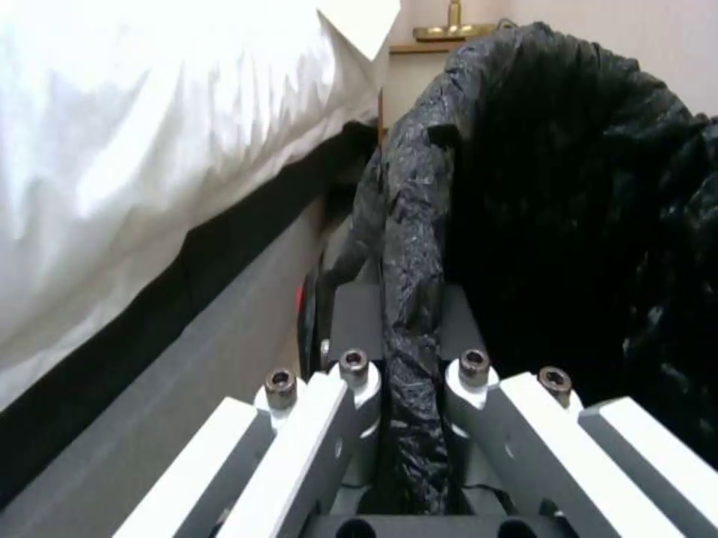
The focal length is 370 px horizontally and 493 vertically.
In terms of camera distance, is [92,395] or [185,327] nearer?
[92,395]

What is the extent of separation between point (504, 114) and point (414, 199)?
0.233 ft

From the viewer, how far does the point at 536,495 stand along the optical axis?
0.230 ft

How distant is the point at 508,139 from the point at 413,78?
2.886 ft

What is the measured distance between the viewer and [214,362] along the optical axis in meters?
0.544

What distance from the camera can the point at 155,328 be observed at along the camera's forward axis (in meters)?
0.462

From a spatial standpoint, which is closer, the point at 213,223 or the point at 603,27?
the point at 213,223

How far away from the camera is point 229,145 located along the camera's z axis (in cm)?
46.7

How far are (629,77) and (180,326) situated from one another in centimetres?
52.1

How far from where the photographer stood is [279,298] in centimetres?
75.6

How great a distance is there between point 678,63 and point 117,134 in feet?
4.491

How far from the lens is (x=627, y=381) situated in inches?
8.38

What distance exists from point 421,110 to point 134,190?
1.064 feet

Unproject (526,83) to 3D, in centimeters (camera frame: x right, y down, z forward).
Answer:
(6.7, -5.7, 14.8)

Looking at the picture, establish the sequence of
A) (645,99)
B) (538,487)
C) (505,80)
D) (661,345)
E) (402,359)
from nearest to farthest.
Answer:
1. (538,487)
2. (402,359)
3. (505,80)
4. (645,99)
5. (661,345)

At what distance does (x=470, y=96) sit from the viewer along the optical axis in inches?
4.88

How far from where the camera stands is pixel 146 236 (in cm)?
37.4

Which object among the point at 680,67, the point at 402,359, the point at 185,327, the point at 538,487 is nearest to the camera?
the point at 538,487

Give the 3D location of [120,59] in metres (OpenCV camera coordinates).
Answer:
(-0.226, -0.150, 0.342)

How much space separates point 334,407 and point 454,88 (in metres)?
0.089

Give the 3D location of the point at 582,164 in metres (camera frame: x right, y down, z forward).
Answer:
(0.110, -0.040, 0.181)

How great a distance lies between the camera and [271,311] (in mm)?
720
